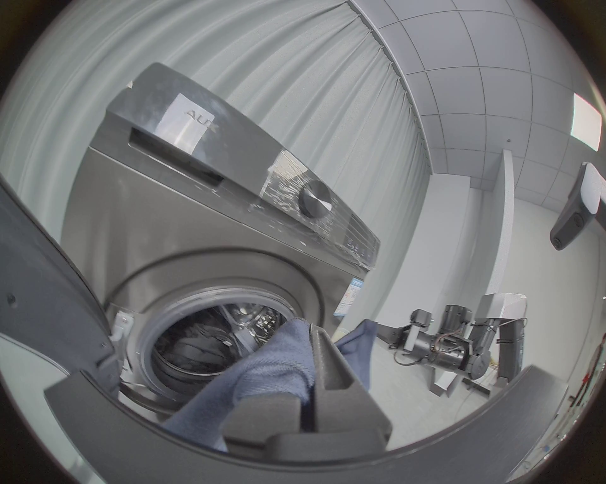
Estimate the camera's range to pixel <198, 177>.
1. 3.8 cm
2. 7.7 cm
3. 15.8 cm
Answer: 3
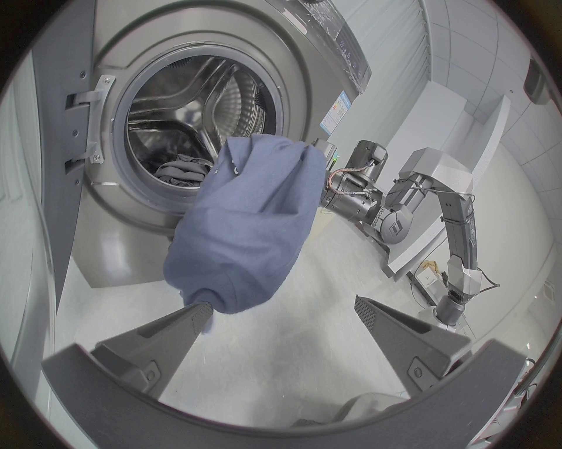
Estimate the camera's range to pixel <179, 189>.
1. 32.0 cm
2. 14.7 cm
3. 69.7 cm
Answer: 1
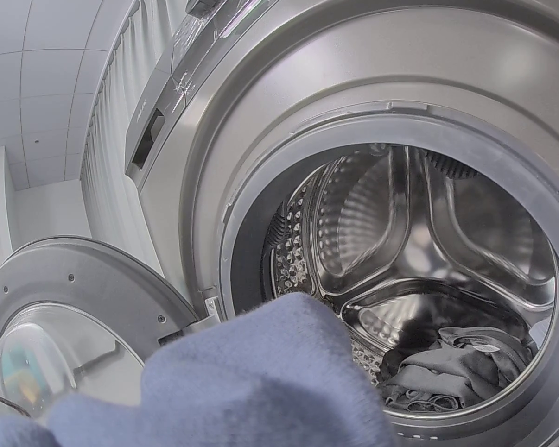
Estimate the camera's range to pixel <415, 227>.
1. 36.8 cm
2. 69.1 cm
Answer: 1
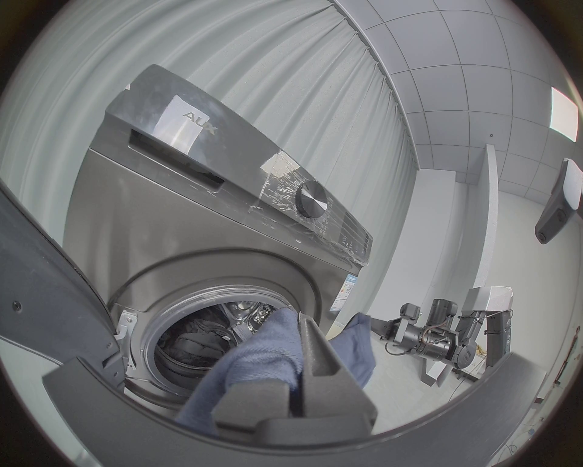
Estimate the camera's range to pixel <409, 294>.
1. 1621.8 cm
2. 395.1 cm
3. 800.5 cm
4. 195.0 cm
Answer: 4
